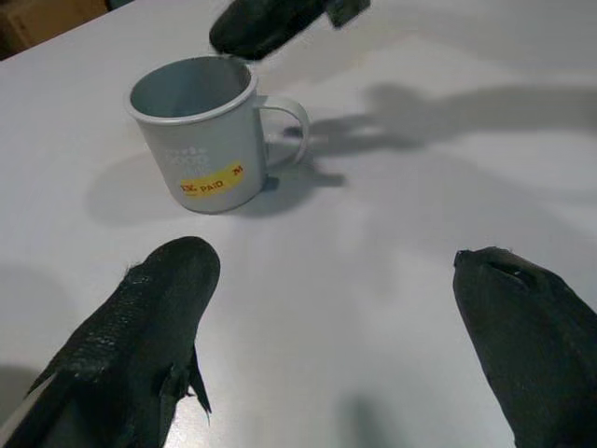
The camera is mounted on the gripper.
The grey-blue mug near [201, 139] sits twenty-one centimetres from the camera.
The surface at [45, 315] sits twenty-two centimetres from the camera.
The surface at [221, 184] sits twenty-four centimetres from the camera.
The surface at [258, 55] sits twenty-three centimetres from the camera.
The surface at [526, 339] sits seven centimetres from the camera.
The surface at [186, 69] sits twenty-five centimetres from the camera.
Between the surface at [167, 154] and the surface at [129, 302], the one more in the foreground is the surface at [129, 302].
